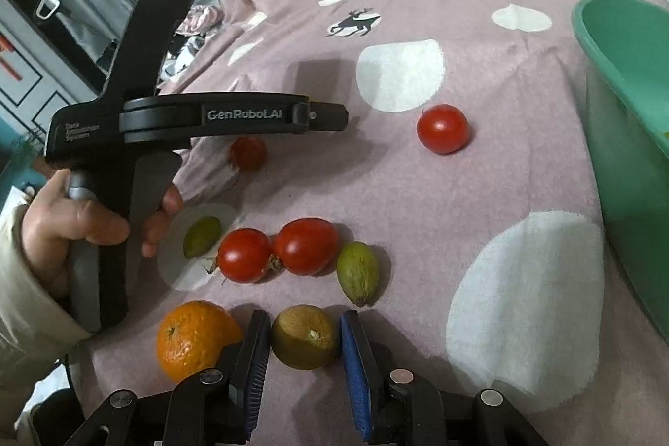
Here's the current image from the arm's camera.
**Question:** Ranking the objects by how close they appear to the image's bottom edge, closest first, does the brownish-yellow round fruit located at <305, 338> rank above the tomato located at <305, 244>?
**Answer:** yes

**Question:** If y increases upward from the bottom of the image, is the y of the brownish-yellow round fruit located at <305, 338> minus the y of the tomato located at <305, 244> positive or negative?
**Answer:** negative

